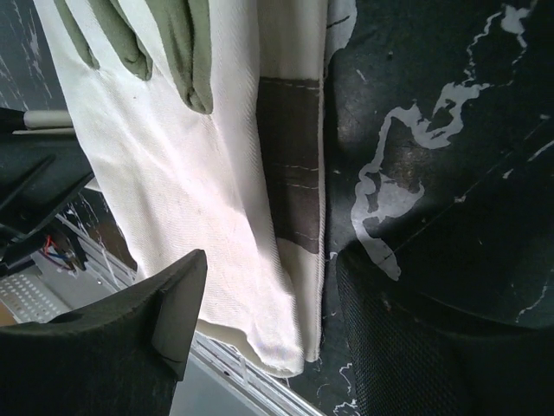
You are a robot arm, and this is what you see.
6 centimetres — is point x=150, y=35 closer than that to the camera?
No.
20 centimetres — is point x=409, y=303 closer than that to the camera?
Yes.
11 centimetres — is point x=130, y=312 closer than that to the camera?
Yes.
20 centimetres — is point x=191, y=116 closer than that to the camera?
Yes.
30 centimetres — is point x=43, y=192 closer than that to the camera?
Yes.
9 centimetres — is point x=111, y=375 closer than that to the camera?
Yes.
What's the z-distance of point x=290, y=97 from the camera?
Approximately 12.1 centimetres.
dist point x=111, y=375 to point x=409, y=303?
Approximately 6.9 centimetres.
